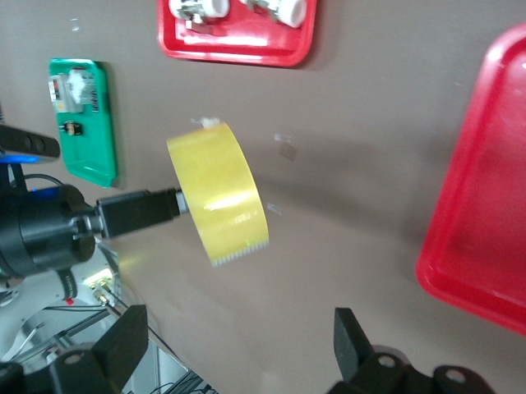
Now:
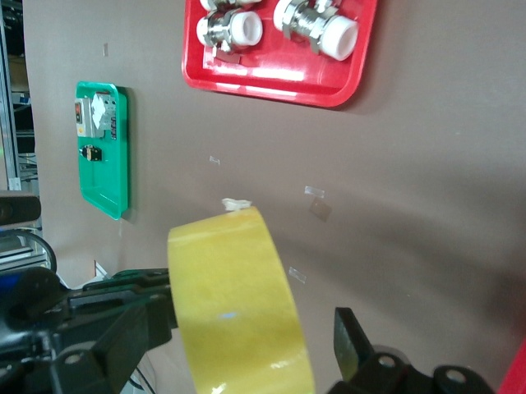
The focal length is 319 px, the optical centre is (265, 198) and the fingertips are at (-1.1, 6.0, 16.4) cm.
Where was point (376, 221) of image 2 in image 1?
[331, 155]
